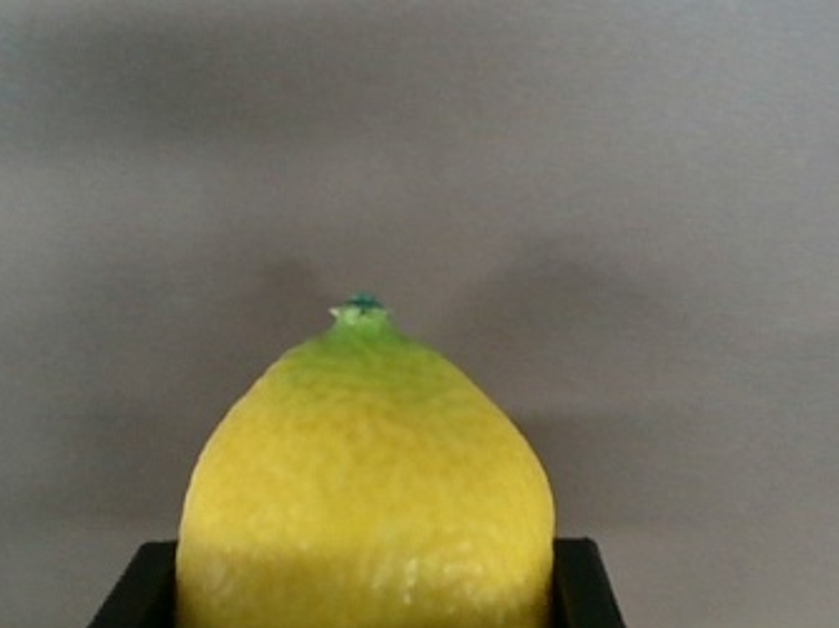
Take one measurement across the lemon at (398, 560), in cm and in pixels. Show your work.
True size ~ 5.2 cm
Opposite edges: (179, 560), (551, 560)
Size in pixels = 551 - 179 = 372 px
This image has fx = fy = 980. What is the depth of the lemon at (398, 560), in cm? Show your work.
Distance = focal length * true size / size in pixels = 980 * 5.2 / 372 = 13.7 cm
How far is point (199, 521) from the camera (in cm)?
13.7
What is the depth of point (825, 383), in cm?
18.9
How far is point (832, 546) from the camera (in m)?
0.199
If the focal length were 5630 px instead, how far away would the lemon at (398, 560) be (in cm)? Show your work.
Distance = focal length * true size / size in pixels = 5630 * 5.2 / 372 = 78.7 cm
